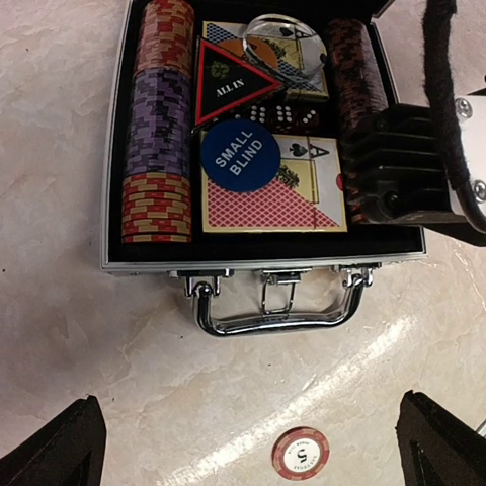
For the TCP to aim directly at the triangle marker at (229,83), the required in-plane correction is 1.0 cm left and 8.5 cm up.
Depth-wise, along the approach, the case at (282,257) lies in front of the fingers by 11.4 cm.
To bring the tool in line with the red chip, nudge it right.
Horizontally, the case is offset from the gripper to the right.
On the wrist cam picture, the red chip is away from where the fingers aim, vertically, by 13.0 cm down.
